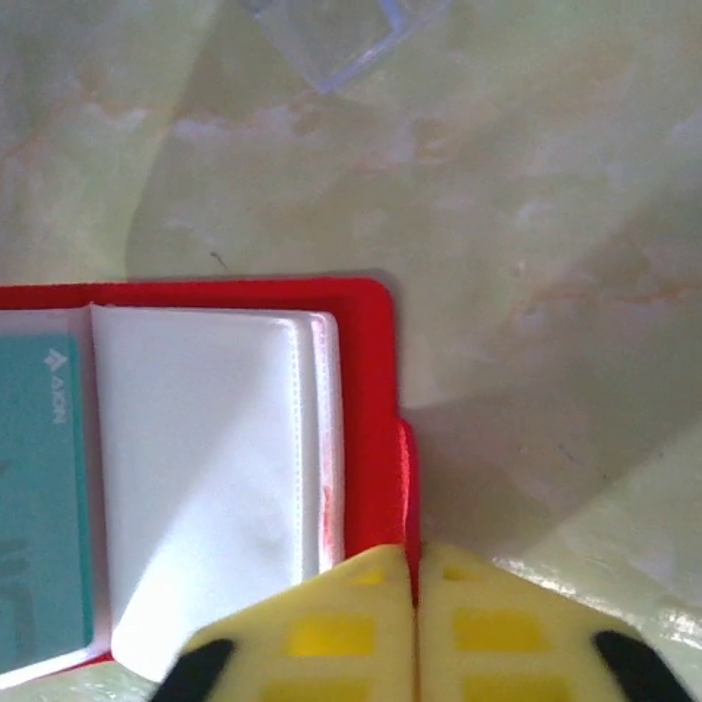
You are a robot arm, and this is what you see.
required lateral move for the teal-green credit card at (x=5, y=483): left
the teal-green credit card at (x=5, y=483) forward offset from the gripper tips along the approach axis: 0.032 meters
